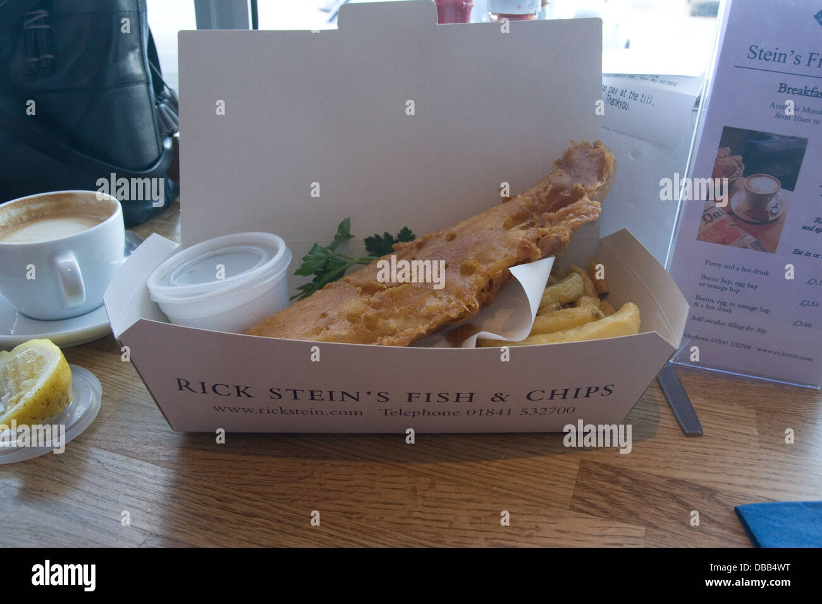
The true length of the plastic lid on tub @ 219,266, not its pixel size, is eight centimetres.
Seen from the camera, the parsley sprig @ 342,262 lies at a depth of forty-four centimetres.
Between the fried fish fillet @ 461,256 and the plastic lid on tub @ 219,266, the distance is thirteen centimetres.
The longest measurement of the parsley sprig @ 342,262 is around eight centimetres.
